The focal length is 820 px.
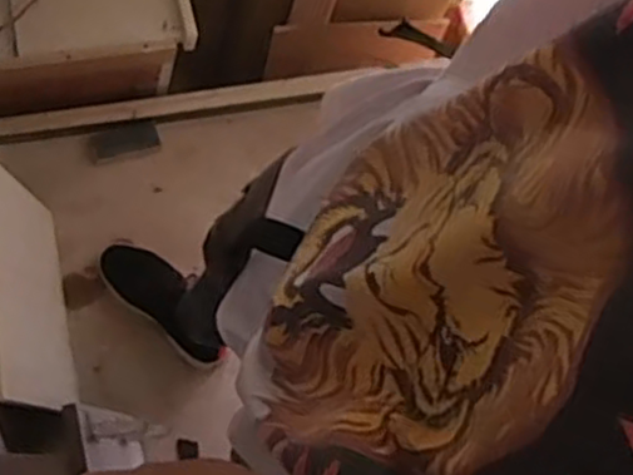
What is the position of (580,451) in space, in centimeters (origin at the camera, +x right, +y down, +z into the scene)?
(6.2, 5.2, 24.0)

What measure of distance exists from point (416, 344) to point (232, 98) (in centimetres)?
118.0

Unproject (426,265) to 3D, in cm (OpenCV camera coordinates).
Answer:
(3.7, 0.9, 32.6)

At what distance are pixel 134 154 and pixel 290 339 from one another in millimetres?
1088

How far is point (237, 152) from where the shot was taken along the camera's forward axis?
148.2 cm

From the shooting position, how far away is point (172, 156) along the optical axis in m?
1.459

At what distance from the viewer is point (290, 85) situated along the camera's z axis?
1.501 meters

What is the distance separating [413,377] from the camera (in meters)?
0.355

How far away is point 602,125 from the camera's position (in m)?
0.260

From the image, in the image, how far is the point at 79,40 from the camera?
1384 millimetres

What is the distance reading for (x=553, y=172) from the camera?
0.897 ft

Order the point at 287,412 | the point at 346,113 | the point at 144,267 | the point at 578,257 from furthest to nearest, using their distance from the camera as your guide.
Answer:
the point at 144,267
the point at 346,113
the point at 287,412
the point at 578,257

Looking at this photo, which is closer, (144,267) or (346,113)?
(346,113)

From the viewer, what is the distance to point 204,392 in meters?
1.381

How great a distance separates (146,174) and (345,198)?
1.028 m

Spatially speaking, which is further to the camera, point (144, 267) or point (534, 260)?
point (144, 267)

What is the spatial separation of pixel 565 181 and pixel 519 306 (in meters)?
0.053

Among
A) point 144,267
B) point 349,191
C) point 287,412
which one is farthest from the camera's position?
point 144,267

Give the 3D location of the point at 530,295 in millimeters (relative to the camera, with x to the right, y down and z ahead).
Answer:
(65, 17, 297)

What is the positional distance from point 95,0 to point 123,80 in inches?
6.09

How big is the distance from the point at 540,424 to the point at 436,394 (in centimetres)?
8.7

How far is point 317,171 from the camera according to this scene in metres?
0.598

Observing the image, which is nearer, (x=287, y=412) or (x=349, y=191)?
(x=287, y=412)
